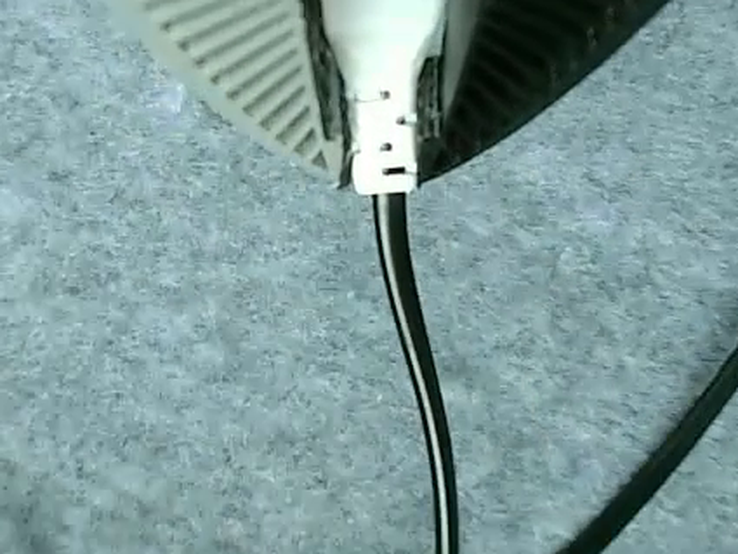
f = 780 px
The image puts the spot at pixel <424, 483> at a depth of 0.168 metres.
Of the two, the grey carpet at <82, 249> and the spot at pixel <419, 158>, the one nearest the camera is the spot at pixel <419, 158>.
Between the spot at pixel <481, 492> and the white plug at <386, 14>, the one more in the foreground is the white plug at <386, 14>.
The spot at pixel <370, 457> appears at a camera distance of 0.170 metres.
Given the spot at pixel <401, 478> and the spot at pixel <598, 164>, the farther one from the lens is the spot at pixel <598, 164>.
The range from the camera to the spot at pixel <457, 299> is 0.187 metres.
